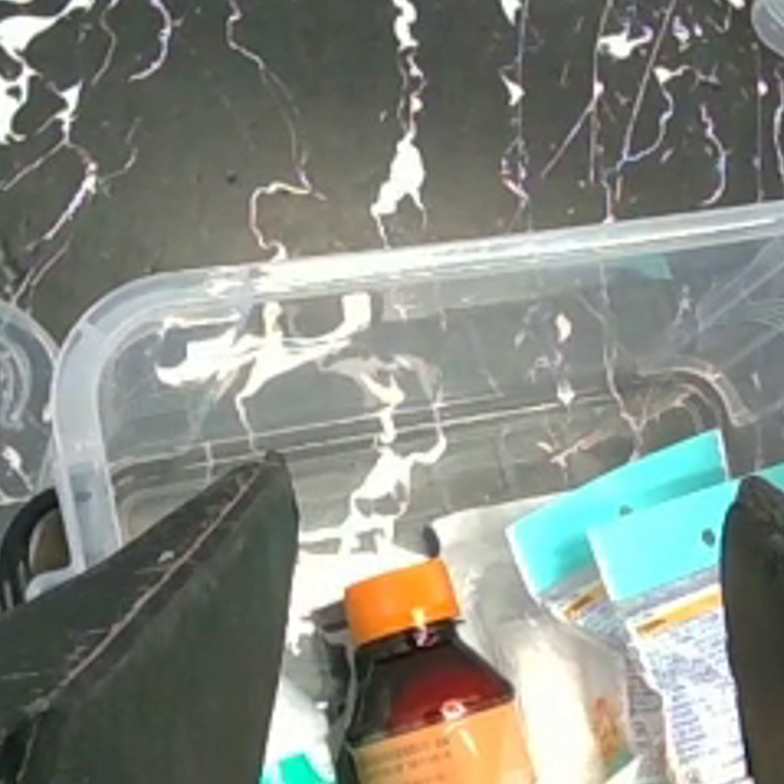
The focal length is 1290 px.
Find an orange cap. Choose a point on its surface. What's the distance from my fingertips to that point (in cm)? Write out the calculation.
Where the fingertips would meet: pixel (501, 504), depth ≈ 14.9 cm
Orange cap: pixel (414, 595), depth ≈ 32.7 cm
Ahead = object depth - fingertip depth = 32.7 - 14.9 = 17.8 cm
Right of the fingertips ≈ -2.4 cm
Down from the fingertips ≈ 4.6 cm
Total distance = √(ahead² + right² + down²) = √(17.8² + (-2.4)² + 4.6²) = 18.5 cm
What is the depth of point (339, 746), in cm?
33.6
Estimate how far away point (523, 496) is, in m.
0.384
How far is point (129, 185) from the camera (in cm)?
37.5
